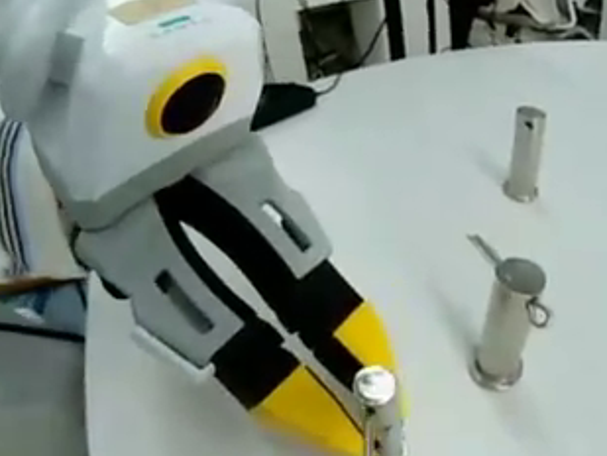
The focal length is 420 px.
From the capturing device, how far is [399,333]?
20.0 centimetres

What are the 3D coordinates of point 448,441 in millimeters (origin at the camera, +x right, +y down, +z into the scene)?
(61, 89, 151)

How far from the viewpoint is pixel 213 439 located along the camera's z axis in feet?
0.581

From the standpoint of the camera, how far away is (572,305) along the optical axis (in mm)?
187

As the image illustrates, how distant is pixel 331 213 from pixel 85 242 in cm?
18.4

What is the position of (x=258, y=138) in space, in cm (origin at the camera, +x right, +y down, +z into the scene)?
(-1.9, -3.7, 16.9)

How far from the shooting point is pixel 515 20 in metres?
1.861

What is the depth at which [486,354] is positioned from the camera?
0.159 meters

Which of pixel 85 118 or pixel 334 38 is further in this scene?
pixel 334 38

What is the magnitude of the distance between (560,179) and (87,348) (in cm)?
35.9

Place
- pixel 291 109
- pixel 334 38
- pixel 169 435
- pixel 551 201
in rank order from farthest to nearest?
pixel 334 38 > pixel 291 109 > pixel 551 201 > pixel 169 435

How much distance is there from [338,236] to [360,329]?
122mm

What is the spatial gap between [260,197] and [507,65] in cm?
46.1

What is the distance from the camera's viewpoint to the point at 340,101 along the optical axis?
17.30 inches

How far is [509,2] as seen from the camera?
178.8 cm

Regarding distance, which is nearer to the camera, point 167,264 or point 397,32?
point 167,264

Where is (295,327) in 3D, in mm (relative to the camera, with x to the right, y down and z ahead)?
(-3, 37, 152)

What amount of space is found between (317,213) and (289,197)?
0.127m

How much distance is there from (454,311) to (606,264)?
0.106 m

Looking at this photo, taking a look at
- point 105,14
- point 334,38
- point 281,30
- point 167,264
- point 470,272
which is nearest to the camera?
point 105,14

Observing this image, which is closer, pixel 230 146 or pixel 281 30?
pixel 230 146

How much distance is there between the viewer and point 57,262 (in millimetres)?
181

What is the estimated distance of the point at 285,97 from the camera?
1.426 ft
